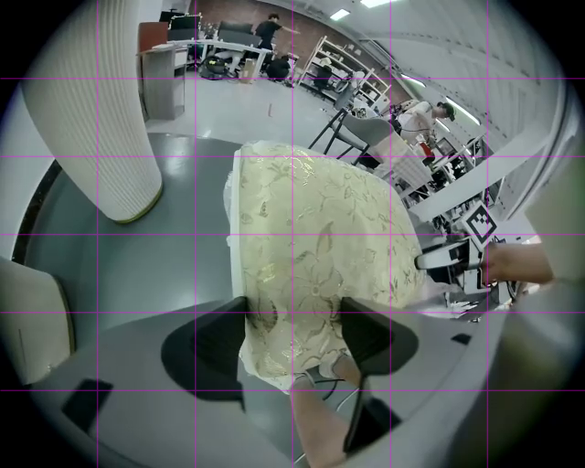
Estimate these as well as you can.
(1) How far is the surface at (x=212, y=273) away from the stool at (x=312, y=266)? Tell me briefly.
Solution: About 43 centimeters.
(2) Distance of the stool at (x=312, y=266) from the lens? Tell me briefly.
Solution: I'd say 10 centimeters.
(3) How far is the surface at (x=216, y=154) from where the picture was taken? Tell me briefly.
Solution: Roughly 60 centimeters from the viewpoint.
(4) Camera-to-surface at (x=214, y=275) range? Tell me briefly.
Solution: Around 40 centimeters.
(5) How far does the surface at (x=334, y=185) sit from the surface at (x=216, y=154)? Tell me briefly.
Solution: Roughly 74 centimeters in a straight line.
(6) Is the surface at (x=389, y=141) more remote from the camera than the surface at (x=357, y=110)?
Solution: No.
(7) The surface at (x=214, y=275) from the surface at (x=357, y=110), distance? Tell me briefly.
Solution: Roughly 429 centimeters.
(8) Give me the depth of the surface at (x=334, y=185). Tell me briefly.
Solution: The camera is 13 centimeters from the surface at (x=334, y=185).
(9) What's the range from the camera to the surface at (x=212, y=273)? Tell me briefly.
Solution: About 40 centimeters from the camera.
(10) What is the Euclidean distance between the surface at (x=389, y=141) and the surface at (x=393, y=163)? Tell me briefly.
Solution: I'd say 33 centimeters.
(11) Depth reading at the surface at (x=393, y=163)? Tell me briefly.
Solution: The depth is 124 centimeters.
